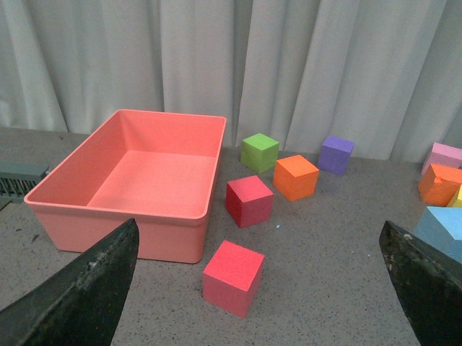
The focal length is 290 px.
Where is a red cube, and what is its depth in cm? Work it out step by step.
Position in the image: (233, 277)
Edge pixels: (219, 306), (244, 247)
Size in the image = √((244 - 219)² + (306 - 247)²) = 64 px
Actual size ≈ 8.0 cm
Distance = focal length · actual size / size in the image = 290 · 8.0 / 64 = 36.2 cm
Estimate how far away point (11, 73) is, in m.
0.687
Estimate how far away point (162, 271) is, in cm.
40.9
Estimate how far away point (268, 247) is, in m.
0.458
